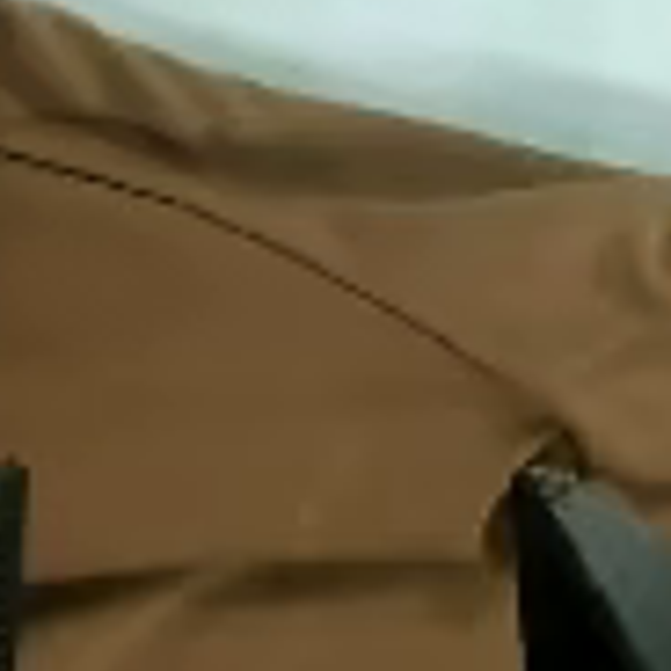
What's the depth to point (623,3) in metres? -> 0.387 m
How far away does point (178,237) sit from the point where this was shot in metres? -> 0.312 m
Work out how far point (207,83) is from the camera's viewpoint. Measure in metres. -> 0.317 m
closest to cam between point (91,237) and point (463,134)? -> point (91,237)
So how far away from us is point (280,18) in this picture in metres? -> 0.336 m
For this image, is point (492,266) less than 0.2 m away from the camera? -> no
